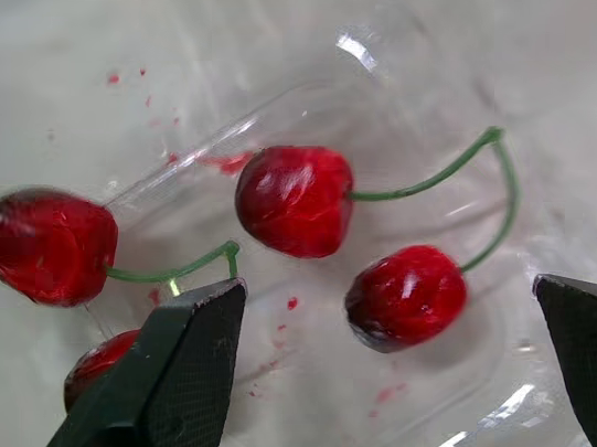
Is the red cherry @ x=292, y=205 less wide than 7 cm? (yes/no)
=> yes
Hey, in this wrist-cam shot, is the green stem @ x=493, y=134 down or up from the red cherry @ x=292, y=205?
=> up
quick one: does the red cherry @ x=292, y=205 move right or left to get to the green stem @ x=493, y=134?
=> right
